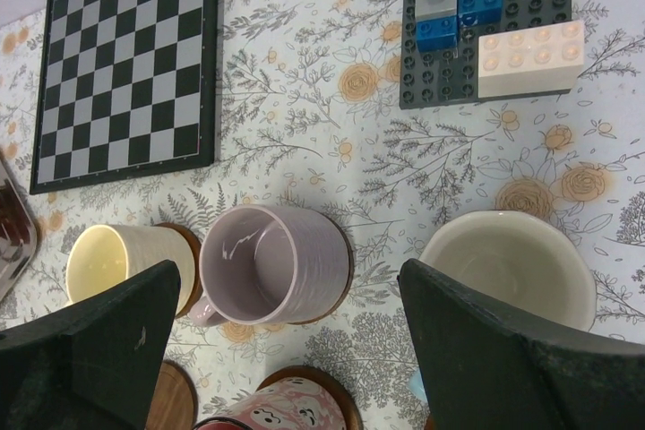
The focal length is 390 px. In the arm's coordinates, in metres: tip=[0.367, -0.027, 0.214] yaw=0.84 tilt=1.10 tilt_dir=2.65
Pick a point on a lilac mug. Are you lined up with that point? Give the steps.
Lilac mug: pixel (275, 264)
Where the gripper would land, going straight down: (397, 275)
Gap right in the image ≈ -0.116 m
Gap up in the image ≈ 0.013 m
Image right, in the arm's axes = (cos(yaw), sin(yaw)) = (cos(0.84), sin(0.84)) = (0.667, 0.745)
Image up, in the arm's axes = (-sin(yaw), cos(yaw)) = (-0.745, 0.667)
Move = gap right * image right + gap up * image up = -0.116 * (0.667, 0.745) + 0.013 * (-0.745, 0.667) = (-0.087, -0.078) m
Target = tip + move = (0.367, -0.027) + (-0.087, -0.078) = (0.280, -0.105) m
Distance to move = sqrt((-0.087)^2 + (-0.078)^2) = 0.117 m
Lined up (within 0.02 m)? 0.117 >= 0.02, so no
